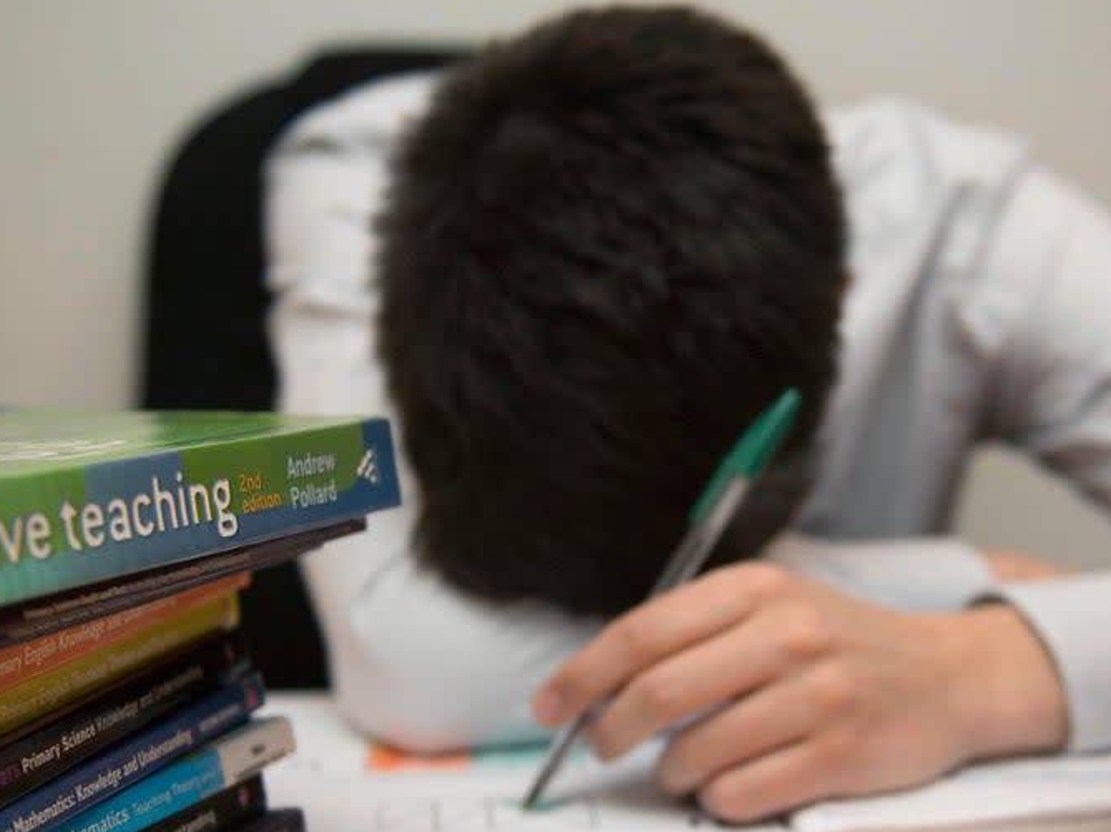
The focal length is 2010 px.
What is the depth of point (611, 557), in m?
0.665
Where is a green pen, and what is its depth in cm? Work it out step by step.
Location: (698, 537)
Edges: (527, 807), (794, 389)
Size in the image = √((794 − 527)² + (807 − 389)²) = 496 px
Real size ≈ 15.9 cm
Distance from the camera = focal length × real size / size in the image = 2010 × 15.9 / 496 = 64.4 cm
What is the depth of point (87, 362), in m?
0.970
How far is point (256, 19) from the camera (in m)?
0.962
